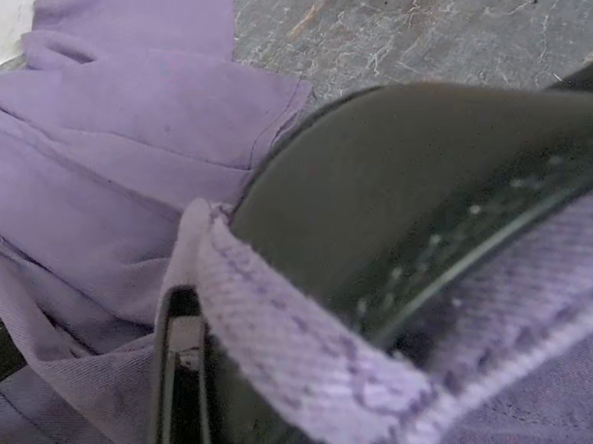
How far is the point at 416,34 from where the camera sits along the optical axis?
529 millimetres

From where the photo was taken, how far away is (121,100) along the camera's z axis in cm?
42.1

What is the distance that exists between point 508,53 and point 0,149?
0.462 m

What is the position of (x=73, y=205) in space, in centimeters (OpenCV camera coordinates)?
(-16.5, -1.2, 35.5)

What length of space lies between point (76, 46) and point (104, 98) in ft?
0.249

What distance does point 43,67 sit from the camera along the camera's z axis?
446mm

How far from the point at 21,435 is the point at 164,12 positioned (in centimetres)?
41.2

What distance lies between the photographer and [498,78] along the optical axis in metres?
0.501

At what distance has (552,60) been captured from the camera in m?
0.514

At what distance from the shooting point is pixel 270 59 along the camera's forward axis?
19.77 inches

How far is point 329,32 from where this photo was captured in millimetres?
527

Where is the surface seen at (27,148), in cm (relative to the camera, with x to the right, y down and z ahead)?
(-21.3, -5.5, 37.3)

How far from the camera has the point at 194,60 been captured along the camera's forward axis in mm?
453

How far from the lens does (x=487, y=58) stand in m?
0.514

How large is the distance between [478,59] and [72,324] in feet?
1.383

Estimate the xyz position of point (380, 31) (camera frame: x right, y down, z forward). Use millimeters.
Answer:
(78, -179, 531)
